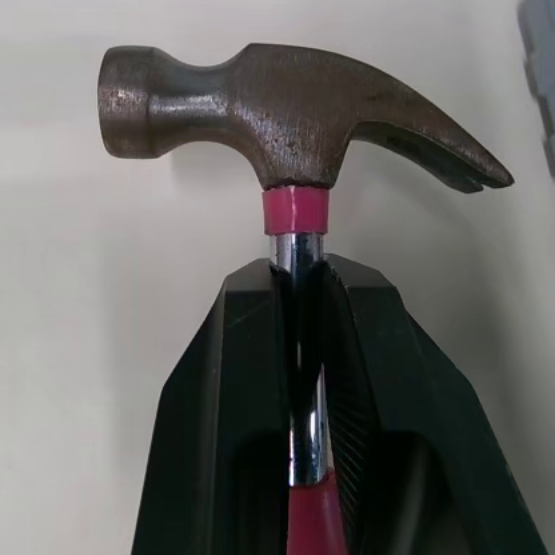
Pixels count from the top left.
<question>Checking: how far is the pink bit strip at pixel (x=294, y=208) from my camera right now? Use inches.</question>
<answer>3.8 in</answer>
